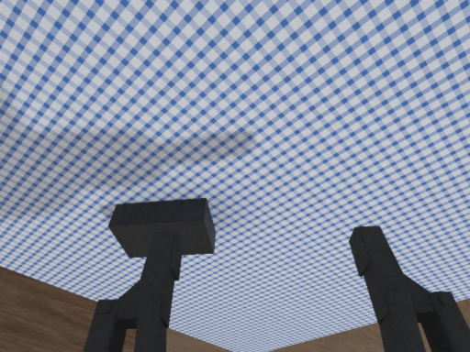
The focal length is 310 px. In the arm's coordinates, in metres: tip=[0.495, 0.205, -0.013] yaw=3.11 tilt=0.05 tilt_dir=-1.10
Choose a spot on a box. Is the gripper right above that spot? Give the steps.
Box: pixel (163, 217)
Where the gripper would land: (259, 126)
Offset right in the picture: about -0.069 m
Offset up in the picture: about -0.066 m
Picture right, in the arm's axes = (cos(yaw), sin(yaw)) = (cos(3.11), sin(3.11)) = (-1.000, 0.032)
Picture up, in the arm's axes = (-sin(yaw), cos(yaw)) = (-0.032, -1.000)
Move = offset right * picture right + offset up * picture up = -0.069 * (-1.000, 0.032) + (-0.066) * (-0.032, -1.000) = (0.071, 0.064) m
Goal = tip + move = (0.495, 0.205) + (0.071, 0.064) = (0.566, 0.269) m
Distance to move = sqrt(0.071^2 + 0.064^2) = 0.096 m
Lined up (within 0.02 m)? 0.096 >= 0.02, so no
